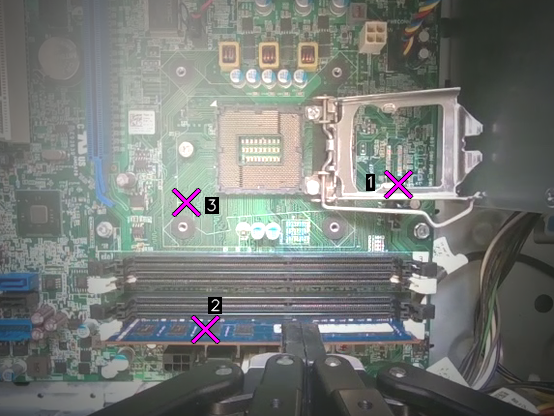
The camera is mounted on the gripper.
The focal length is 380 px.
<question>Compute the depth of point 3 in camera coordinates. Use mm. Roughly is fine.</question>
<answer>189</answer>
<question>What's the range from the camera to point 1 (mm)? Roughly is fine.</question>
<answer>190</answer>
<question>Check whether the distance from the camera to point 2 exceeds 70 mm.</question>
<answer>Yes.</answer>
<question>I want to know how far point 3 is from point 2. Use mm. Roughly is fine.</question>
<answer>62</answer>
